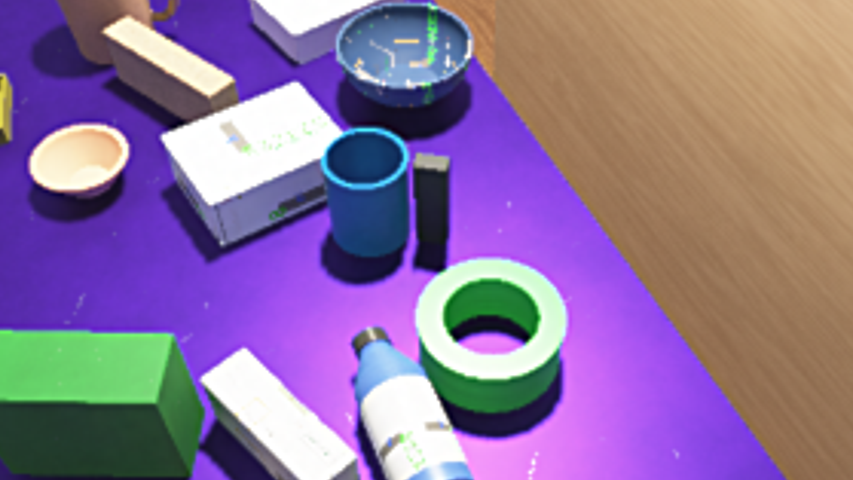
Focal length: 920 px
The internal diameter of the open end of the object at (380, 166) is 6.4 centimeters.
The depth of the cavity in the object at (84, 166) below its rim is 2.9 centimeters.
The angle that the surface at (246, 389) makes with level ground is 0 deg.
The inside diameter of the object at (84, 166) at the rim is 7.4 centimeters.
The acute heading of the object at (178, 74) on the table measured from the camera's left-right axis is 40 deg.
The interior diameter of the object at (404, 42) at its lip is 12.6 centimeters.
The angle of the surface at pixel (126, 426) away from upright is 0 deg.
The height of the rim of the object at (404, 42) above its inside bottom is 5.0 centimeters.
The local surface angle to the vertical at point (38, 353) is 90 deg.
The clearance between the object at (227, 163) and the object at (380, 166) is 1.6 centimeters.
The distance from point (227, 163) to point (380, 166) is 13.1 centimeters.
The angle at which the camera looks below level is 48 deg.
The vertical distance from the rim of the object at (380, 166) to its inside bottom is 7.7 centimeters.
